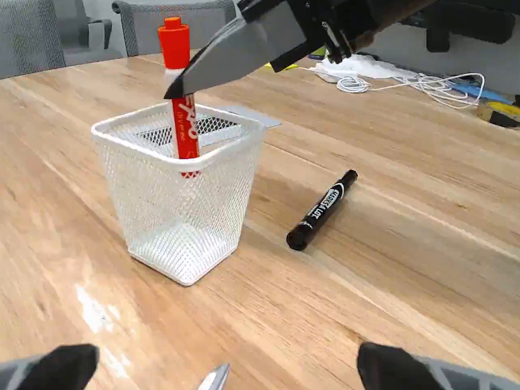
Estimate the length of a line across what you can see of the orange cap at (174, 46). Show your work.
Actual size ~ 3.1 cm
Edges: (172, 16), (176, 69)
Apparent size = sqrt((176 - 172)**2 + (69 - 16)**2) = 53 px
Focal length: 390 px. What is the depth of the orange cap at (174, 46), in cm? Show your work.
Depth = focal length * actual size / apparent size = 390 * 3.1 / 53 = 22.8 cm
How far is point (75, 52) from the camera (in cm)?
224.1
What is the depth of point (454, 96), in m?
0.852
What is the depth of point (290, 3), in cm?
19.9
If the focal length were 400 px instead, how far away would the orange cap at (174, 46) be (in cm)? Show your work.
Depth = focal length * actual size / apparent size = 400 * 3.1 / 53 = 23.4 cm
